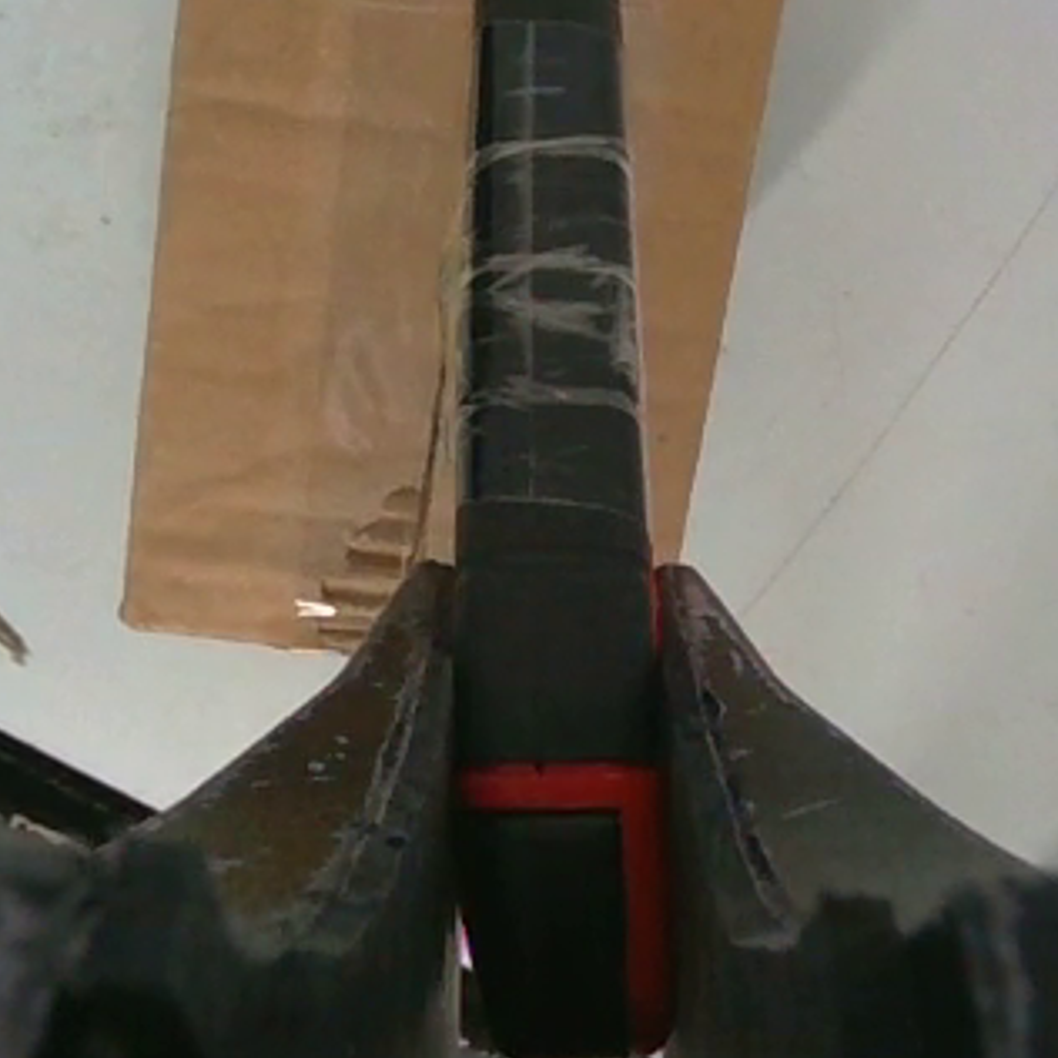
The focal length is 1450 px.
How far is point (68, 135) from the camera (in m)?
0.34
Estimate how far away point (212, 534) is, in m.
0.25
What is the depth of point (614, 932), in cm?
10.6
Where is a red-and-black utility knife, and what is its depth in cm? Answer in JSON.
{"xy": [560, 718], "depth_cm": 11.1}
